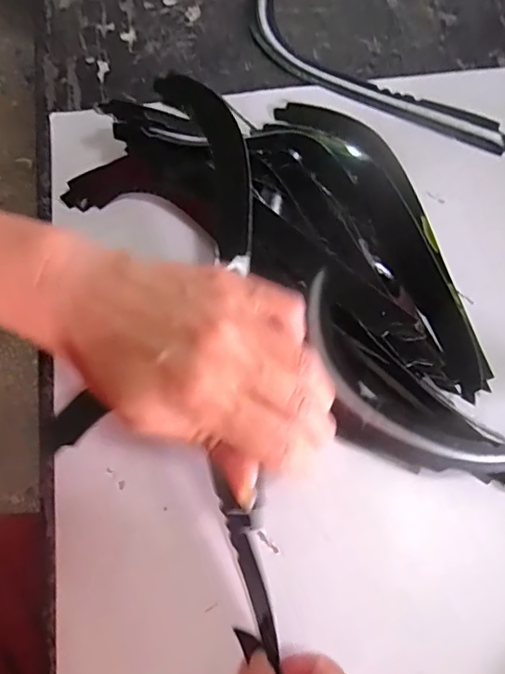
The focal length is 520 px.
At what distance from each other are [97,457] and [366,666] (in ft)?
0.517

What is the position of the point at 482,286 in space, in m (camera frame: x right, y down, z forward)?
(0.130, -0.028, 0.296)

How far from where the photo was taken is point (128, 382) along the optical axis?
0.206 meters

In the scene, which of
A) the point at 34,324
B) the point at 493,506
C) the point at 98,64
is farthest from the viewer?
the point at 98,64

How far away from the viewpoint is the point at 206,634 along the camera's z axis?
23.6 centimetres

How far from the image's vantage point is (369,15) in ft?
1.188

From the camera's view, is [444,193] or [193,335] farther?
[444,193]

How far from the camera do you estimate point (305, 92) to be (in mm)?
338

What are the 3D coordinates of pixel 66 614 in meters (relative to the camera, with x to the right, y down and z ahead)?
(-0.086, 0.128, 0.240)

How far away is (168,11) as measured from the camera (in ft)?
1.197

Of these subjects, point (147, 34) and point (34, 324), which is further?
point (147, 34)

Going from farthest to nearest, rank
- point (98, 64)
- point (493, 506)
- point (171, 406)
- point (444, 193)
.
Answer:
point (98, 64)
point (444, 193)
point (493, 506)
point (171, 406)

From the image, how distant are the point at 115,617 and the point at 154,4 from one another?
385 mm

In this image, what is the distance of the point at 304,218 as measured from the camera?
0.931 feet

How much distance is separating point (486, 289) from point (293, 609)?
198 millimetres

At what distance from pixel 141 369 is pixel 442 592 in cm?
17.5

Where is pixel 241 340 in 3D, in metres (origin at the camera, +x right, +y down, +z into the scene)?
(-0.004, 0.002, 0.209)

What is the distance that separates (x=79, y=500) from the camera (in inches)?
10.07

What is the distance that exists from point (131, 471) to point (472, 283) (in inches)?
8.35

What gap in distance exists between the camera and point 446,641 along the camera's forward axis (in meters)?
0.239

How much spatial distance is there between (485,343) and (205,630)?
0.201 meters

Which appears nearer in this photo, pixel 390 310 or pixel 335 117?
pixel 390 310

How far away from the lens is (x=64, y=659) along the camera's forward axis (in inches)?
9.18
